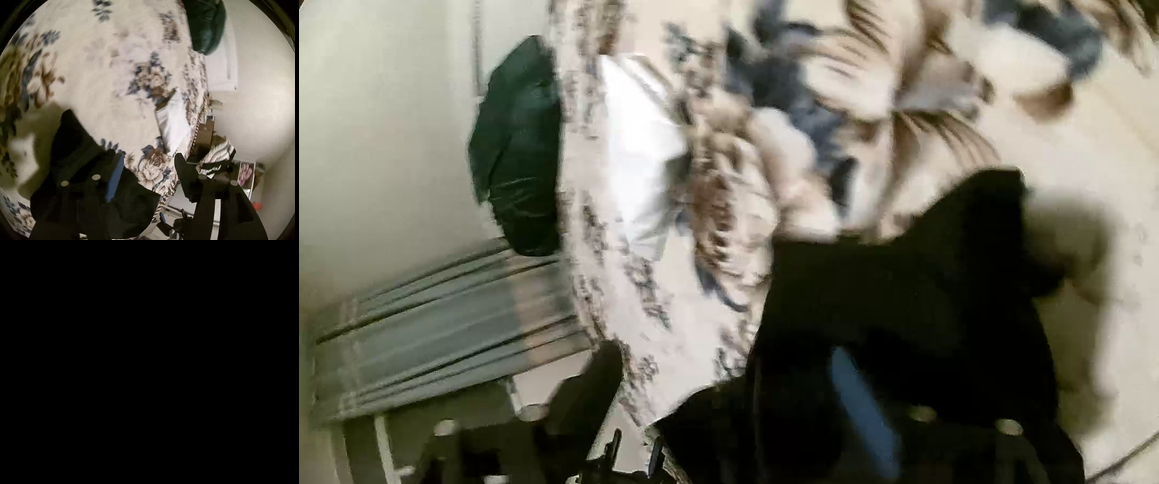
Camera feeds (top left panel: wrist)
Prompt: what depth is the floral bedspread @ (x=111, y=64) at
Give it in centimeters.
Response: About 20.4 cm

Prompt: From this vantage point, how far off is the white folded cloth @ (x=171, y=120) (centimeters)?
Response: About 38.4 cm

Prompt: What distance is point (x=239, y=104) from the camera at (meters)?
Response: About 1.307 m

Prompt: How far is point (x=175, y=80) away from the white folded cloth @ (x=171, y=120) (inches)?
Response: About 7.5 in

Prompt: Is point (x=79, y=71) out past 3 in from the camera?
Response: Yes

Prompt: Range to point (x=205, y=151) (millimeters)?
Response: About 1759 mm

